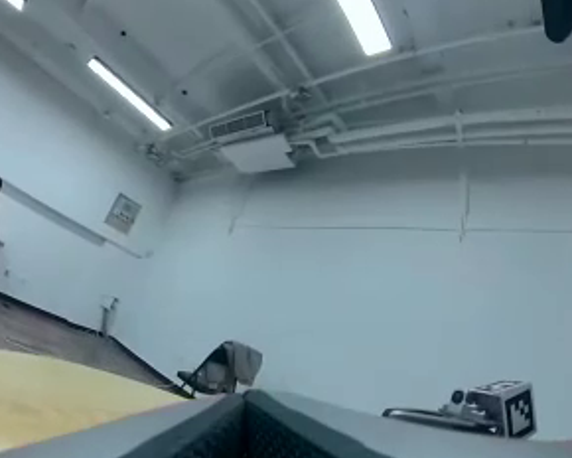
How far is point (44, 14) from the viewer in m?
2.919

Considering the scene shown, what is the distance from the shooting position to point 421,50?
89.32 inches

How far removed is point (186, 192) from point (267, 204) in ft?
7.393

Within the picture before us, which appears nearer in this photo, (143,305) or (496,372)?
(496,372)

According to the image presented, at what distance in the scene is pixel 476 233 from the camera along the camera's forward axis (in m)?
2.589

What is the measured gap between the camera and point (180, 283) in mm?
4438

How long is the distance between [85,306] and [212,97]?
4.223 metres

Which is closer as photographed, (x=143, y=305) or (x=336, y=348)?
(x=336, y=348)

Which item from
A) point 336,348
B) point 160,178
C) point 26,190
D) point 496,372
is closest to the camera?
point 496,372

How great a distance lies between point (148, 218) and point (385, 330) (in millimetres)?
4749

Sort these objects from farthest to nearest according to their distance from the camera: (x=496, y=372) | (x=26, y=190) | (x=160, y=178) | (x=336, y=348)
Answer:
(x=160, y=178) → (x=26, y=190) → (x=336, y=348) → (x=496, y=372)

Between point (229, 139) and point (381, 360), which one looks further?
point (229, 139)

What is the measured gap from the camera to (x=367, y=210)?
336.3 centimetres

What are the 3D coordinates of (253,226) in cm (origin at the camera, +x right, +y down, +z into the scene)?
(-46.1, -4.4, 421.7)

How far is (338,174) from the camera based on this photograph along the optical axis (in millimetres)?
3863

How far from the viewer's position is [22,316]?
328.4 cm

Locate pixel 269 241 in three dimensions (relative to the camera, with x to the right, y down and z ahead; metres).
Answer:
(-0.218, 0.168, 3.911)

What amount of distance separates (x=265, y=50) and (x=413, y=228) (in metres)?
2.637

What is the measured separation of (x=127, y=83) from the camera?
10.847 feet

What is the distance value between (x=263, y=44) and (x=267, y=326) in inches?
130.44

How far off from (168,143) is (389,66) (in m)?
3.903

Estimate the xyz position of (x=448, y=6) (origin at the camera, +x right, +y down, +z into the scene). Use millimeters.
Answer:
(1629, -2139, 2394)

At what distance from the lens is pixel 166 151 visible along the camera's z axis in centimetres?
523.0
